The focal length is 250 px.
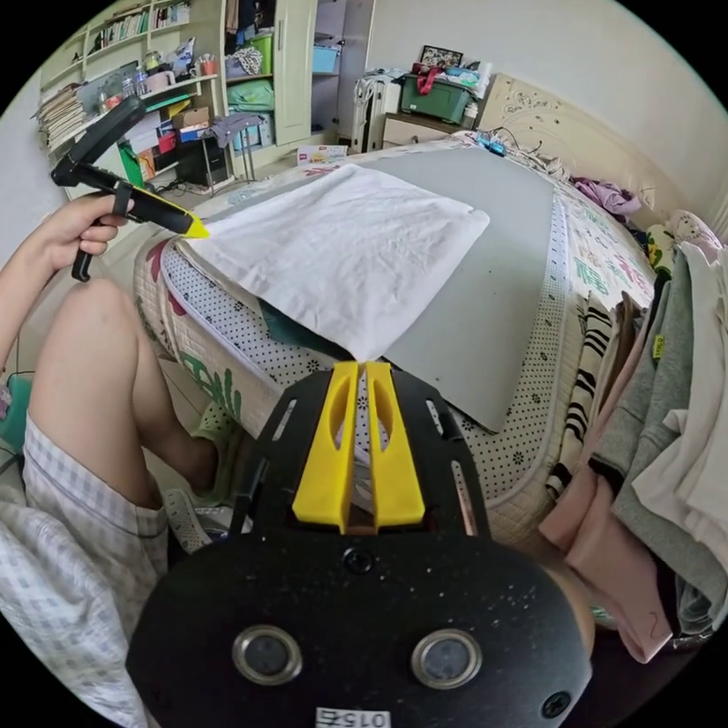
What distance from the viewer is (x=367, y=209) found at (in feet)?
1.09

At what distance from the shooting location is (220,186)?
1427 mm

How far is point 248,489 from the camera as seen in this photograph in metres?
0.06

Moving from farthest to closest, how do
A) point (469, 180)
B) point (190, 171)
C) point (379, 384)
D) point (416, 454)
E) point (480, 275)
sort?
point (190, 171)
point (469, 180)
point (480, 275)
point (379, 384)
point (416, 454)

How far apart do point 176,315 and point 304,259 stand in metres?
0.17

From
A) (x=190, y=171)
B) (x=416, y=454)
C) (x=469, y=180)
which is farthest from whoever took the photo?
(x=190, y=171)

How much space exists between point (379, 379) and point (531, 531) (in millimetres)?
212

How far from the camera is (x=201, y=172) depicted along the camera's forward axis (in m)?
1.26

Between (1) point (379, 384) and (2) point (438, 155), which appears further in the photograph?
(2) point (438, 155)

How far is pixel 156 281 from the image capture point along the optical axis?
0.26m

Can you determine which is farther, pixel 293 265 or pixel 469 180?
pixel 469 180

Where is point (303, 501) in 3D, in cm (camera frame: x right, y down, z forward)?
(-1.7, 3.7, 6.0)

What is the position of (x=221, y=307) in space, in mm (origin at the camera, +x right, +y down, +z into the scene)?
(-148, -59, 230)

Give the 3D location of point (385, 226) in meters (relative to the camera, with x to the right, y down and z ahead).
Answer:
(0.029, -0.189, 0.311)

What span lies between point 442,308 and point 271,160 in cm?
244.4

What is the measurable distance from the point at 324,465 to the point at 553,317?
0.35m

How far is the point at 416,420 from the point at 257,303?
8.20 inches

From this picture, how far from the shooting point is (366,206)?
1.104 feet

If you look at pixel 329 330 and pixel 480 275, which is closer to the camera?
pixel 329 330

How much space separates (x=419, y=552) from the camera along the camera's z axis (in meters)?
0.04

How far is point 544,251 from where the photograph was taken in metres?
0.36

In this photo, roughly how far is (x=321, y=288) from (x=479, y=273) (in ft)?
0.65

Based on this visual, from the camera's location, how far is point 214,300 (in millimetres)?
235
